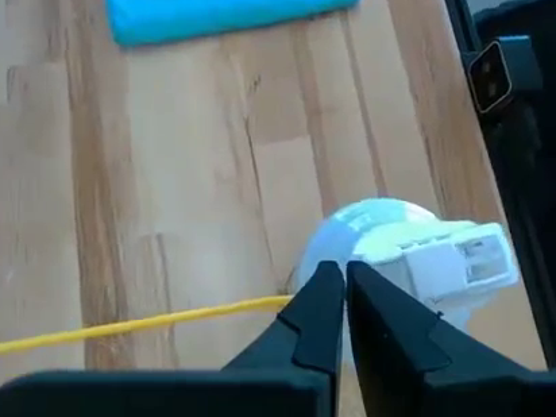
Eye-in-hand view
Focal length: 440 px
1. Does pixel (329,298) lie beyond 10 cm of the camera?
No.
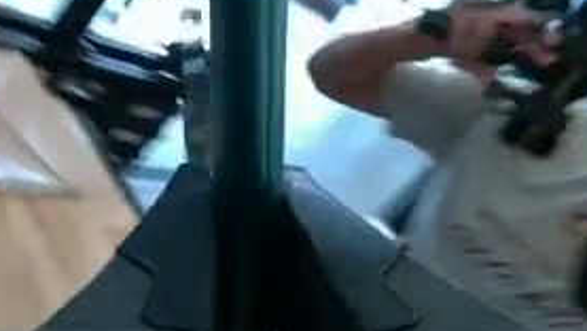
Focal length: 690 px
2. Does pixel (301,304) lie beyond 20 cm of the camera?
No.
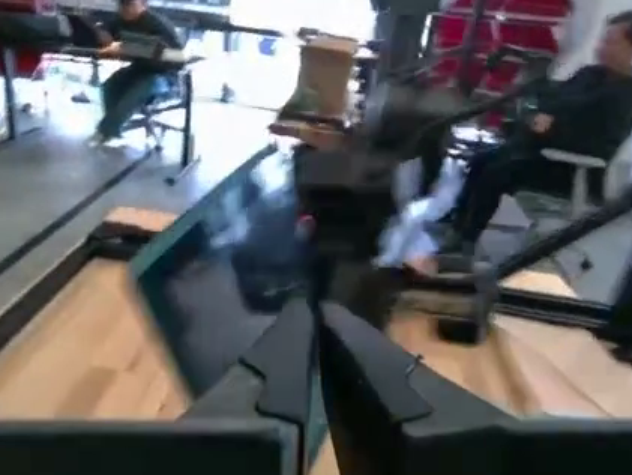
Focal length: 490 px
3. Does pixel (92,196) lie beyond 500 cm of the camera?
No.
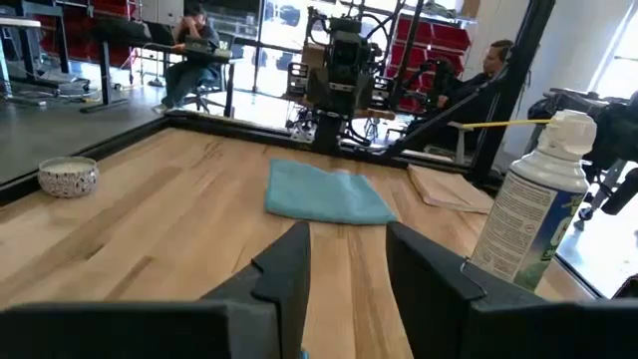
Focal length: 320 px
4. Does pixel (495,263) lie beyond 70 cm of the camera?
No.
